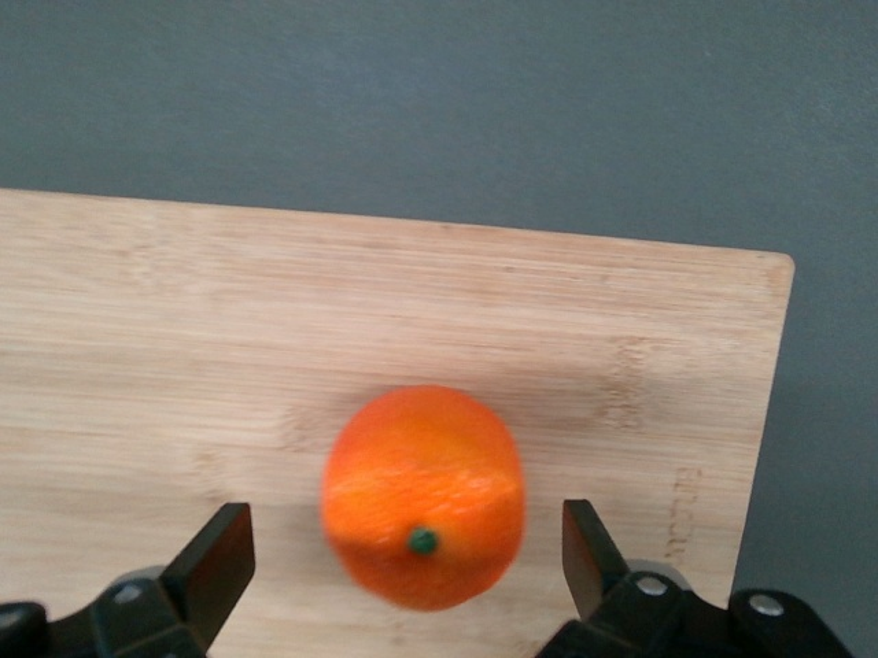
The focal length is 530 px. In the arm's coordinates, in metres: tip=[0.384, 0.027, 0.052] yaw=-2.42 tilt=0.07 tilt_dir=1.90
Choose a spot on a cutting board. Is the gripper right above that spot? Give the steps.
Cutting board: pixel (194, 348)
Spot straight below the gripper: (409, 535)
Offset right in the image ≈ -0.084 m
Offset up in the image ≈ 0.053 m
Image right, in the arm's axes = (cos(yaw), sin(yaw)) = (cos(-2.42), sin(-2.42)) = (-0.751, -0.661)
Image up, in the arm's axes = (-sin(yaw), cos(yaw)) = (0.661, -0.751)
Move = offset right × image right + offset up × image up = -0.084 × (-0.751, -0.661) + 0.053 × (0.661, -0.751) = (0.098, 0.016) m
Goal = tip + move = (0.384, 0.027) + (0.098, 0.016) = (0.482, 0.043) m
Length of the move = √(0.098² + 0.016²) = 0.099 m
Lined up (within 0.02 m)? 0.099 ≥ 0.02, so no
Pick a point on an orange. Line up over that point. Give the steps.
Orange: pixel (421, 496)
Spot straight below the gripper: (409, 535)
Offset right in the image ≈ 0.005 m
Offset up in the image ≈ 0.019 m
Image right, in the arm's axes = (cos(yaw), sin(yaw)) = (cos(-2.42), sin(-2.42)) = (-0.751, -0.661)
Image up, in the arm's axes = (-sin(yaw), cos(yaw)) = (0.661, -0.751)
Move = offset right × image right + offset up × image up = 0.005 × (-0.751, -0.661) + 0.019 × (0.661, -0.751) = (0.009, -0.018) m
Goal = tip + move = (0.384, 0.027) + (0.009, -0.018) = (0.393, 0.009) m
Length of the move = √(0.009² + (-0.018)²) = 0.02012 m
Lined up before the move (within 0.02 m)? 0.02012 ≥ 0.02, so no
